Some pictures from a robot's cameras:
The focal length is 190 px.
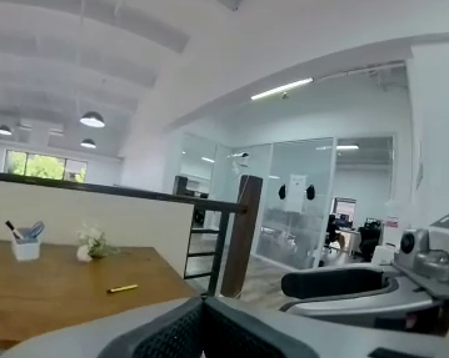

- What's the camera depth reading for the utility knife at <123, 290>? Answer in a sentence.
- That's 0.44 m.
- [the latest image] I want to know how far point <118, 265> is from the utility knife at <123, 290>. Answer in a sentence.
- They're about 0.19 m apart.
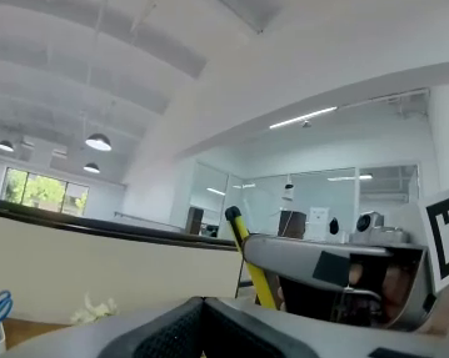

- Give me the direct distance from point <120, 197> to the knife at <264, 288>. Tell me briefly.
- Best guess: 5.99 m.
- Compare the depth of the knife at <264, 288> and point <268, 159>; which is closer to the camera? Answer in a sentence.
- The nearer one is the knife at <264, 288>.
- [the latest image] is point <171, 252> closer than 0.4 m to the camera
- no
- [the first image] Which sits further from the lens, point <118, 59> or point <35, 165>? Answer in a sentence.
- It would be point <35, 165>.
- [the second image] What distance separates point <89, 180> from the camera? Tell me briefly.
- Approximately 5.00 m.
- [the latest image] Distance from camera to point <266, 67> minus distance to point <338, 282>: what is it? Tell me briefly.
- Around 1.83 m deeper.
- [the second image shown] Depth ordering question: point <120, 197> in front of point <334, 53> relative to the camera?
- no
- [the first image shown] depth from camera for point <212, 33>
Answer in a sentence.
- I'd say 2.46 m.
